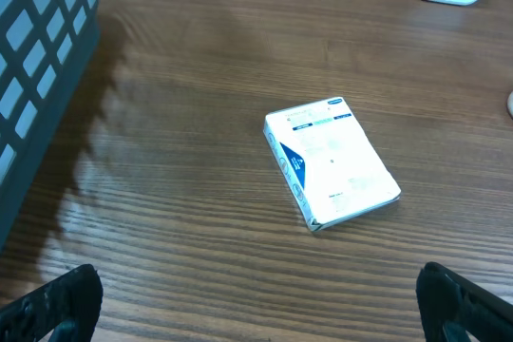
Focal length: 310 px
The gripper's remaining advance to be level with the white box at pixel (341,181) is 15.0cm.
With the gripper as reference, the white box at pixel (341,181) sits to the right.
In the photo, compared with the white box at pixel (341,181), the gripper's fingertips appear lower.
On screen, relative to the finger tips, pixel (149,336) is lower.
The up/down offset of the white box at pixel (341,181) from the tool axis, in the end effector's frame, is 4.5cm down.
